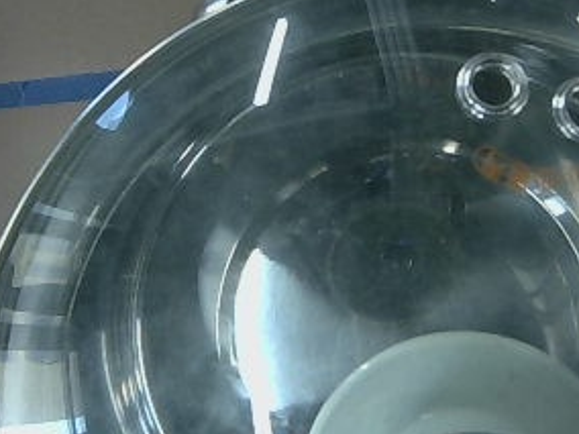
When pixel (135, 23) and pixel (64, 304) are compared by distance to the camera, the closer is pixel (64, 304).
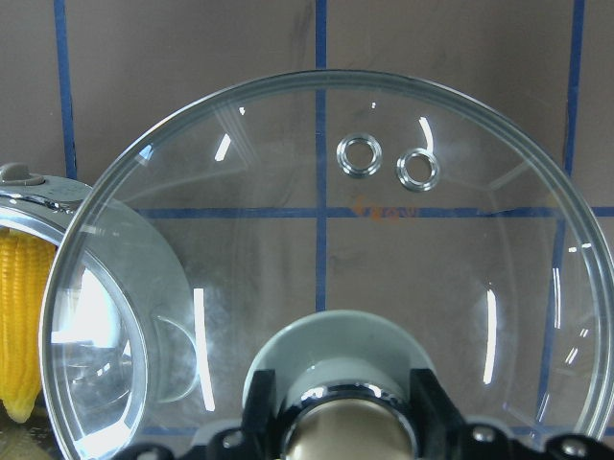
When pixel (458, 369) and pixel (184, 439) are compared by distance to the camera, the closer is pixel (184, 439).
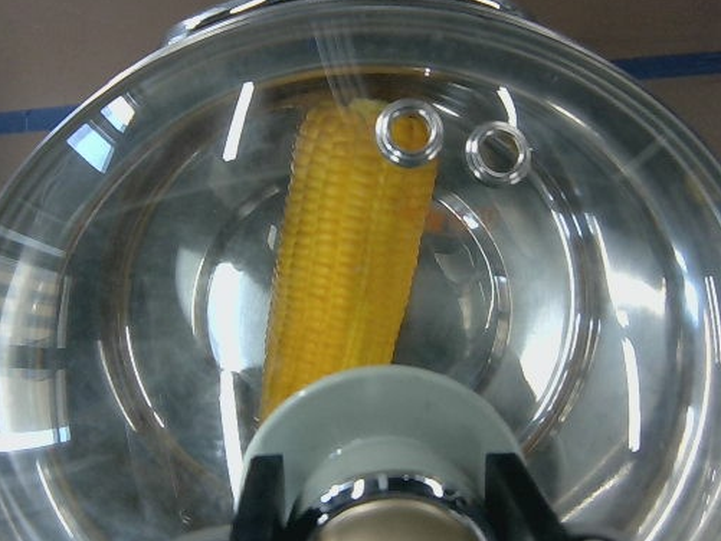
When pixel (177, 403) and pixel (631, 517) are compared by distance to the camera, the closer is pixel (631, 517).
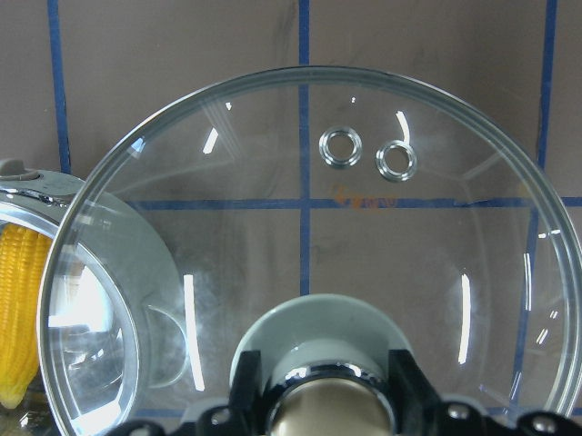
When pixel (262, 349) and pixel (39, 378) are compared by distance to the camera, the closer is pixel (262, 349).
